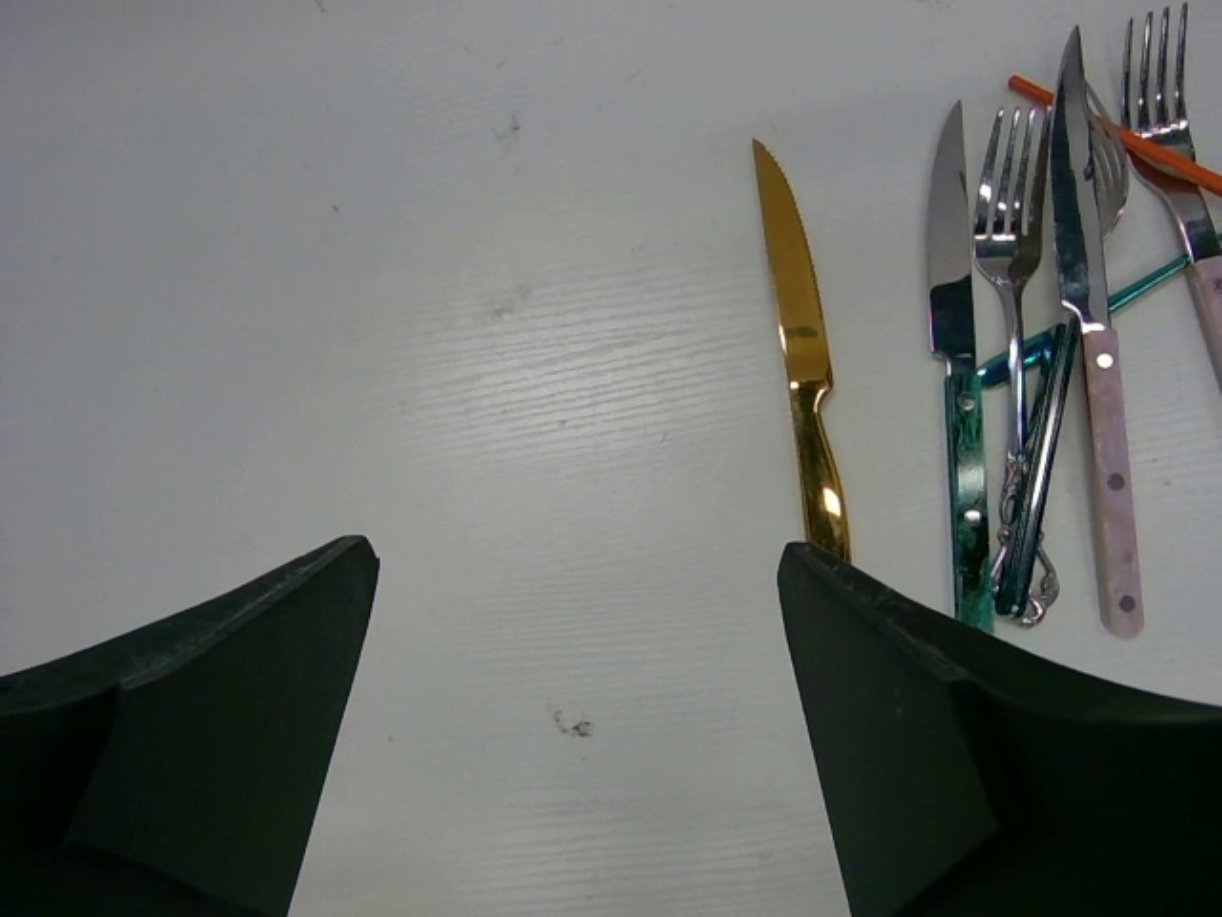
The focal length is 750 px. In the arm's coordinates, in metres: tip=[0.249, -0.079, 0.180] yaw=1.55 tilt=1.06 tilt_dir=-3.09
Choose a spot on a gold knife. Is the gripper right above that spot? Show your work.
Gold knife: at (802, 365)
Going straight down, the gripper lands at: (646, 578)
Error right in the image ≈ 0.066 m
Error up in the image ≈ 0.087 m
Image right, in the arm's axes = (cos(yaw), sin(yaw)) = (cos(1.55), sin(1.55)) = (0.021, 1.000)
Image up, in the arm's axes = (-sin(yaw), cos(yaw)) = (-1.000, 0.021)
Move = error right · image right + error up · image up = 0.066 · (0.021, 1.000) + 0.087 · (-1.000, 0.021) = (-0.086, 0.068) m
New position = tip + move = (0.249, -0.079) + (-0.086, 0.068) = (0.163, -0.011) m
Length of the move = √((-0.086)² + 0.068²) = 0.110 m
Lined up (within 0.02 m)? 0.110 ≥ 0.02, so no
